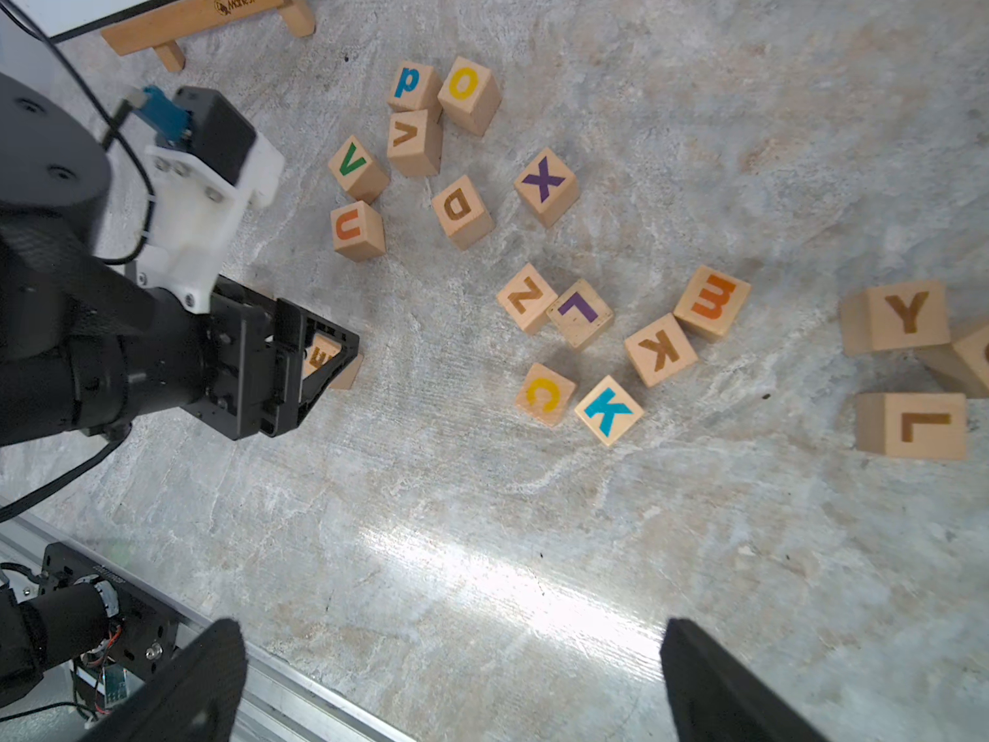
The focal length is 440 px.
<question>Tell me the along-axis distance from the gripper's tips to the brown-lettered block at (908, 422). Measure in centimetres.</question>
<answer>I'd say 12.5 cm.</answer>
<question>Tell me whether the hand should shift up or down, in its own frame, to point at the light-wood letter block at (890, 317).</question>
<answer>For pointing at the light-wood letter block at (890, 317), the required vertical shift in the gripper's own frame is up.</answer>
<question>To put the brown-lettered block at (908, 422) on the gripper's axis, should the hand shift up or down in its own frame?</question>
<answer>In the gripper frame, pointing straight at the brown-lettered block at (908, 422) requires the gripper to move down.</answer>
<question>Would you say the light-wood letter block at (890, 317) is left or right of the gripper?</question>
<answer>Hmm, right.</answer>
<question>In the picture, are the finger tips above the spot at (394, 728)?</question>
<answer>Yes.</answer>
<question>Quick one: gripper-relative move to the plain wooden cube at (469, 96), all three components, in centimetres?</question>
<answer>I'd say 0.3 cm to the right, 12.2 cm up and 28.8 cm forward.</answer>
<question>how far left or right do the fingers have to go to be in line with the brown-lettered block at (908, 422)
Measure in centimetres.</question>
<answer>Around 21.7 cm to the right.</answer>
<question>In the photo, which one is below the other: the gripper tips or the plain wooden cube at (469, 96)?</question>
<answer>In the photo, the gripper tips are below the plain wooden cube at (469, 96).</answer>
